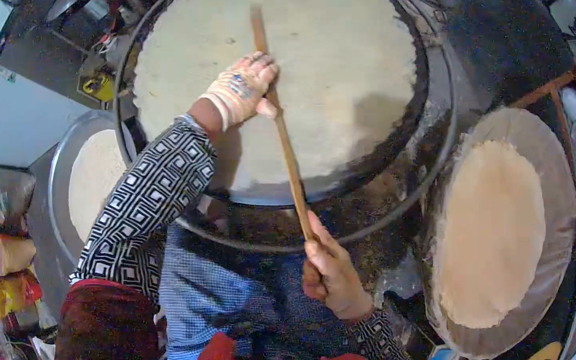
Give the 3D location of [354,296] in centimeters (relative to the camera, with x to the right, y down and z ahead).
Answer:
(9.7, 16.8, 31.7)

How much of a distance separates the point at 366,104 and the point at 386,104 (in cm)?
3.9

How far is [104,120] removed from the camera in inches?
27.54

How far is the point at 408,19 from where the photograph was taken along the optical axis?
0.409 m

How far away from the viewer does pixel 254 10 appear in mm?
439

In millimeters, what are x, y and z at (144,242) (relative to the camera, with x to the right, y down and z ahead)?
(-150, 66, 219)

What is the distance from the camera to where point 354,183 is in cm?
40.0

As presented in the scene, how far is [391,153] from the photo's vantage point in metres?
0.404

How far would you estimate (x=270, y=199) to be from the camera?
1.320ft

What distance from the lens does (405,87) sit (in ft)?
1.319

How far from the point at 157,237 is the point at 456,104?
59.5cm

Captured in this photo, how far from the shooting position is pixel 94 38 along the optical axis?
767 millimetres

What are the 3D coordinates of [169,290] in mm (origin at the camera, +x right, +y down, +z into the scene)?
(-240, 228, 421)

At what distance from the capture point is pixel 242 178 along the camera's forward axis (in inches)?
15.82
